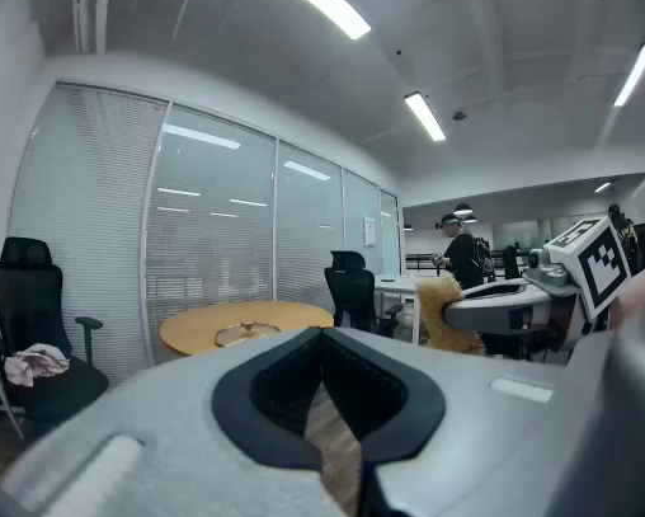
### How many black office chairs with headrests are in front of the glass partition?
Two chairs

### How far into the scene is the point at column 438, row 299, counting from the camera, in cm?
It's 19 centimetres away.

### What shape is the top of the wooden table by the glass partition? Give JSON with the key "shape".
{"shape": "round"}

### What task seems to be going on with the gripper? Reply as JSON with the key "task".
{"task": "possibly moving toward the gold-rimmed item on the table, though the exact task is unclear"}

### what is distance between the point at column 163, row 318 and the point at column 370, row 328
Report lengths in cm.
Around 165 centimetres, point to point.

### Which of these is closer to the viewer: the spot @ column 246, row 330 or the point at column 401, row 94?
It looks like the spot @ column 246, row 330 is nearer.

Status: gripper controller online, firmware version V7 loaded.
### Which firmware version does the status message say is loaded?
The loaded firmware version is V7.

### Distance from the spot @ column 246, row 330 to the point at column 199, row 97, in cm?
Straight line: 206 centimetres.

